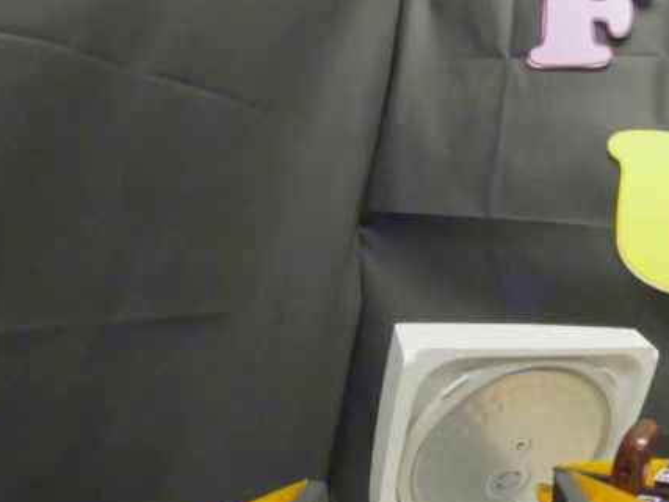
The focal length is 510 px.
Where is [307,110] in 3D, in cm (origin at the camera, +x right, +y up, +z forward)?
(-6.0, 31.0, 94.6)

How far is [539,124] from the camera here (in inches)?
35.56

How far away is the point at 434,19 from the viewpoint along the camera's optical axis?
1074 mm

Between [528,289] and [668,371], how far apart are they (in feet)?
1.023

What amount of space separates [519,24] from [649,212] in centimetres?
56.3

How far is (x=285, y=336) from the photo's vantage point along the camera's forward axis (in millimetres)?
923

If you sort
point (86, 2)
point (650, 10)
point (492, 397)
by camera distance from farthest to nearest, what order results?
point (650, 10) > point (86, 2) > point (492, 397)

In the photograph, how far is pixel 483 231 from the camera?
36.92 inches

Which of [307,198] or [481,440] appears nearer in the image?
[481,440]

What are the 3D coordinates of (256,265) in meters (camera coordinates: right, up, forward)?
(-0.138, -0.029, 0.869)

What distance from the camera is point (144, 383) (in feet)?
2.295

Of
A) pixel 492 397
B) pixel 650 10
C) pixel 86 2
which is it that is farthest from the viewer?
pixel 650 10

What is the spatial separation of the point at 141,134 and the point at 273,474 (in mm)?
724

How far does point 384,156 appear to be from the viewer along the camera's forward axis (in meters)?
1.082

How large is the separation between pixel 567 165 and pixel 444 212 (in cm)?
27.0

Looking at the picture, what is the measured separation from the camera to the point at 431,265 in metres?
0.986

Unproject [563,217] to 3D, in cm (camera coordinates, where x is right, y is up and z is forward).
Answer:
(41.8, 7.4, 85.1)

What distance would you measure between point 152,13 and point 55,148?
0.911 ft

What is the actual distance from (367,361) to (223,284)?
0.390 metres

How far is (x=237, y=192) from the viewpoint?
0.833 m

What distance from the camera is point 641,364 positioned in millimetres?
358

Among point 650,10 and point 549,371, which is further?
point 650,10
